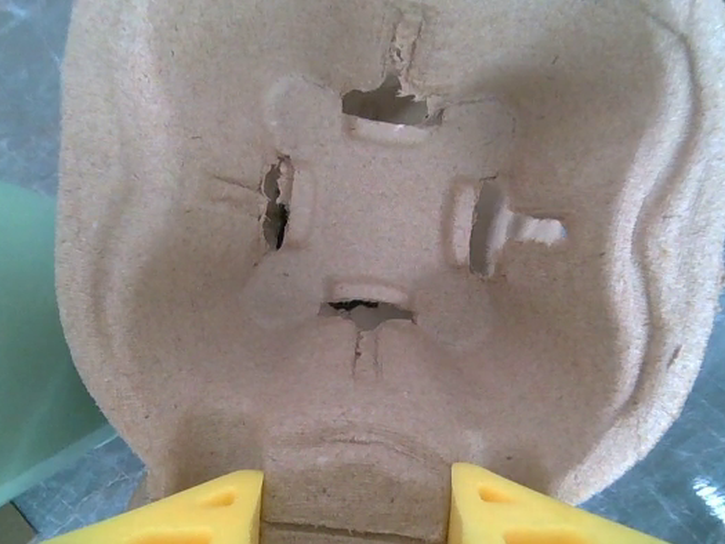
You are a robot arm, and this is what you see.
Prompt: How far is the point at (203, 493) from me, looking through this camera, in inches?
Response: About 3.0in

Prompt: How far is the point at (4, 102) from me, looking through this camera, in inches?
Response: About 8.6in

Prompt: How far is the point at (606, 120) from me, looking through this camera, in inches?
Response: About 3.7in

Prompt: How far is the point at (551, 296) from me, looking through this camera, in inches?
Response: About 4.0in

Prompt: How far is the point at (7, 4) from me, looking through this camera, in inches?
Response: About 8.7in

